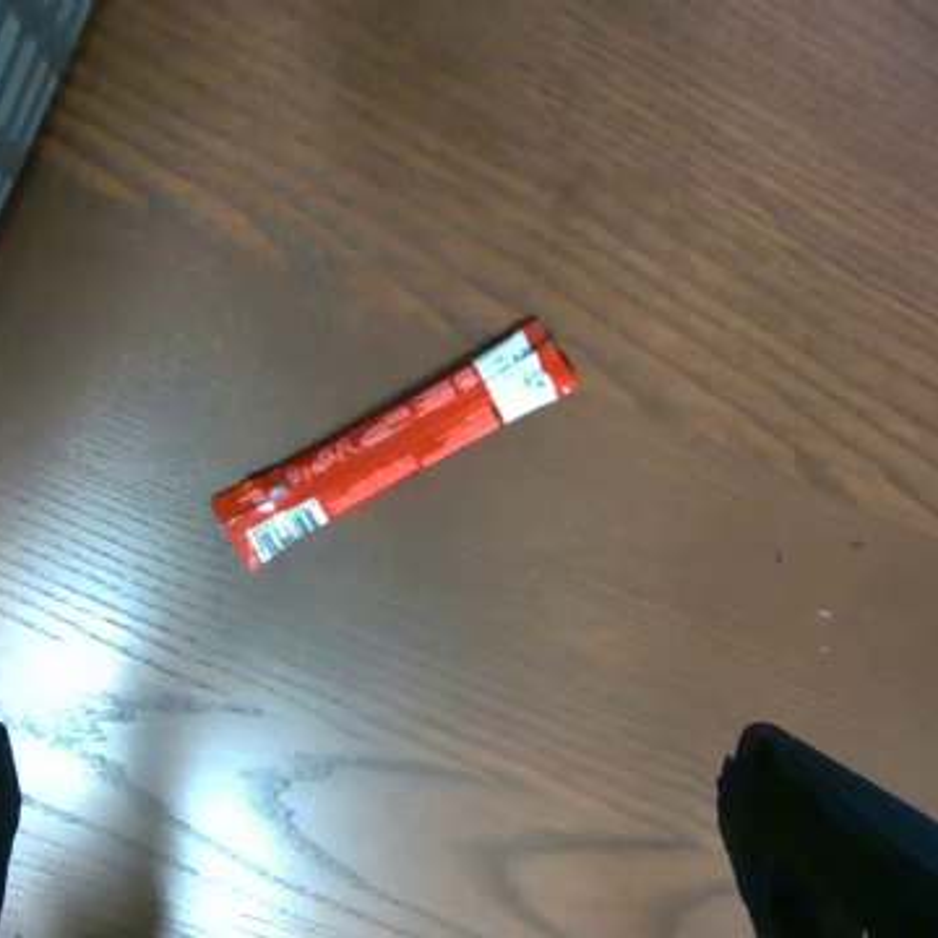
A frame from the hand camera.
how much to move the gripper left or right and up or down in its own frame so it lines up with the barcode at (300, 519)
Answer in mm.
To line the gripper up with the barcode at (300, 519) in its own frame, it should move 26 millimeters to the left and 104 millimeters down.
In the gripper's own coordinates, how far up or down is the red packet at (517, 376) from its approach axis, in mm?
The up/down offset of the red packet at (517, 376) from the tool axis, in the end effector's frame, is 49 millimeters down.
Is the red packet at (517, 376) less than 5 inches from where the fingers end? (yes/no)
No.
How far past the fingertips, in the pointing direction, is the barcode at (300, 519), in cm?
In the gripper's forward direction, the gap from the tips to the barcode at (300, 519) measures 24.0 centimeters.
